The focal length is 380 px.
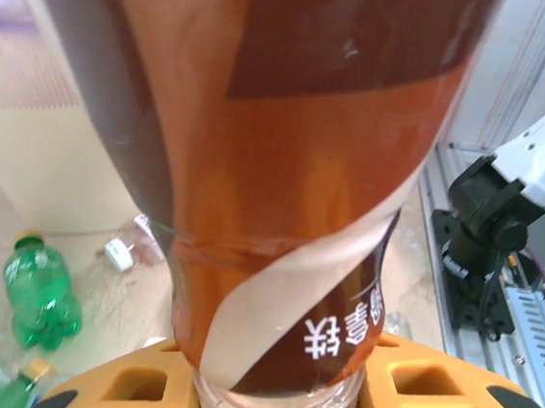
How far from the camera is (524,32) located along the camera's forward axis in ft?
1.915

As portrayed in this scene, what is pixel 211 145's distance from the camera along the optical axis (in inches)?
1.69

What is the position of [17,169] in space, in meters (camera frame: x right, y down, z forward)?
(-0.293, -0.040, 0.428)

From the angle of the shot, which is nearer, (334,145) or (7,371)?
(334,145)

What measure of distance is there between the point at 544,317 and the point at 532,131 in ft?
0.752

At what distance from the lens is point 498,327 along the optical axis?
0.417 metres

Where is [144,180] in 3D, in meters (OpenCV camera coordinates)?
(-0.017, -0.003, 0.049)

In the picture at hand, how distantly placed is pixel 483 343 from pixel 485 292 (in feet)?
0.200

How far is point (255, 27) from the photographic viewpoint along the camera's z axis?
0.037 meters

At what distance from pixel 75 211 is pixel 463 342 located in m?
0.501

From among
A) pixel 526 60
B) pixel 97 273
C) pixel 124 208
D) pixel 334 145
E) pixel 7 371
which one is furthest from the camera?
pixel 526 60

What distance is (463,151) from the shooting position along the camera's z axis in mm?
706

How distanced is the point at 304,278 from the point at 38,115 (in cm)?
43.0

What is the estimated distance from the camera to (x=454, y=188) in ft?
1.419

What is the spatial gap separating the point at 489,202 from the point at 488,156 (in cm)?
5.3

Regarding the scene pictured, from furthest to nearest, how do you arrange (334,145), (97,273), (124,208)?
1. (124,208)
2. (97,273)
3. (334,145)

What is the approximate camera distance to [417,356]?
0.238ft

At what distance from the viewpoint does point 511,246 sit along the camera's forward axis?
1.353 ft

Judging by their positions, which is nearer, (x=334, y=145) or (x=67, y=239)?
(x=334, y=145)

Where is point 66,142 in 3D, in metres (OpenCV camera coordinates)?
(-0.228, -0.068, 0.414)

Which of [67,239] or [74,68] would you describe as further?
[67,239]

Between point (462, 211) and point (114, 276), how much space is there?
1.395 feet

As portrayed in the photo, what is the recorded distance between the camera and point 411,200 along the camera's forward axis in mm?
598
